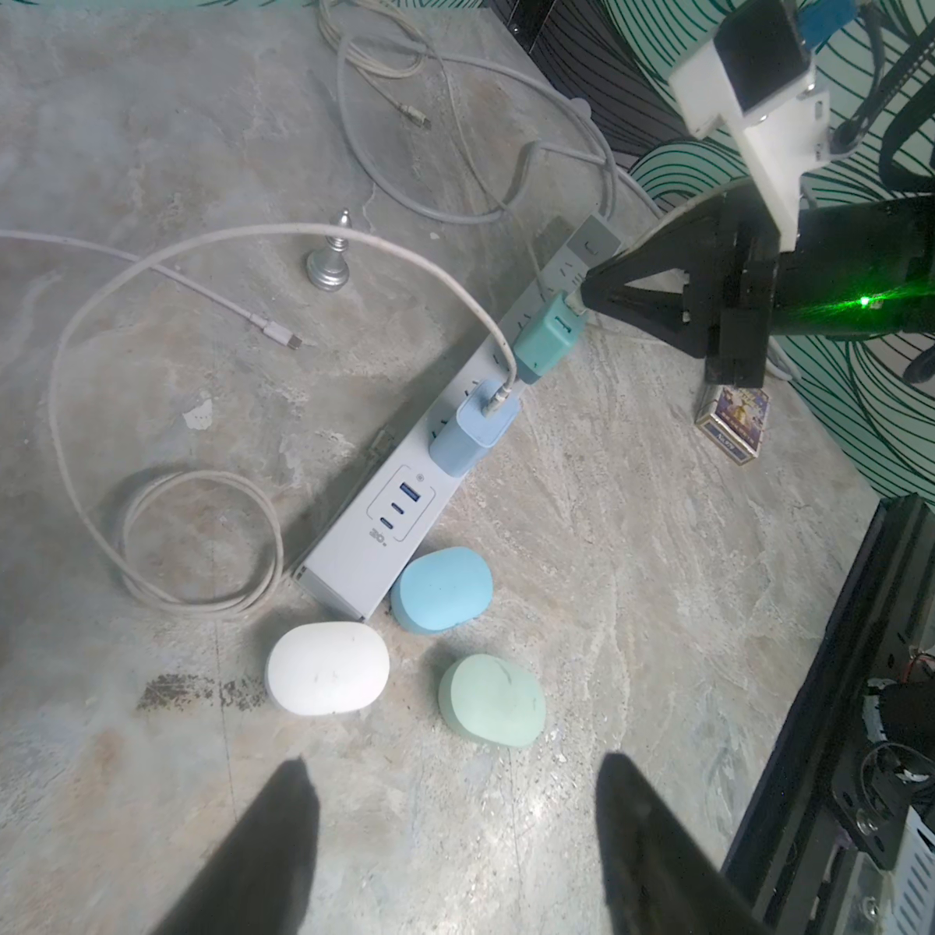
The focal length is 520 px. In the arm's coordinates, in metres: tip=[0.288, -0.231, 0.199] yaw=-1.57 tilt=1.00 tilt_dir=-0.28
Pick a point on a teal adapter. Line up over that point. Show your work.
Teal adapter: pixel (543, 342)
Spot straight below the gripper: (293, 766)
Error right in the picture: about 0.110 m
Error up in the picture: about 0.220 m
Picture right, in the arm's axes = (cos(yaw), sin(yaw)) = (cos(-1.57), sin(-1.57)) = (0.001, -1.000)
Picture up, in the arm's axes = (-sin(yaw), cos(yaw)) = (1.000, 0.001)
Move = error right * picture right + error up * picture up = 0.110 * (0.001, -1.000) + 0.220 * (1.000, 0.001) = (0.220, -0.110) m
Target = tip + move = (0.288, -0.231) + (0.220, -0.110) = (0.508, -0.341) m
Distance to move = sqrt(0.220^2 + (-0.110)^2) = 0.246 m
Lined up to begin with (within 0.02 m)? 0.246 >= 0.02, so no
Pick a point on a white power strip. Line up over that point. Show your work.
White power strip: pixel (361, 553)
Spot straight below the gripper: (293, 766)
Error right in the picture: about 0.017 m
Error up in the picture: about 0.093 m
Picture right, in the arm's axes = (cos(yaw), sin(yaw)) = (cos(-1.57), sin(-1.57)) = (0.001, -1.000)
Picture up, in the arm's axes = (-sin(yaw), cos(yaw)) = (1.000, 0.001)
Move = error right * picture right + error up * picture up = 0.017 * (0.001, -1.000) + 0.093 * (1.000, 0.001) = (0.093, -0.017) m
Target = tip + move = (0.288, -0.231) + (0.093, -0.017) = (0.381, -0.248) m
Distance to move = sqrt(0.093^2 + (-0.017)^2) = 0.095 m
Lined up to begin with (within 0.02 m)? 0.095 >= 0.02, so no
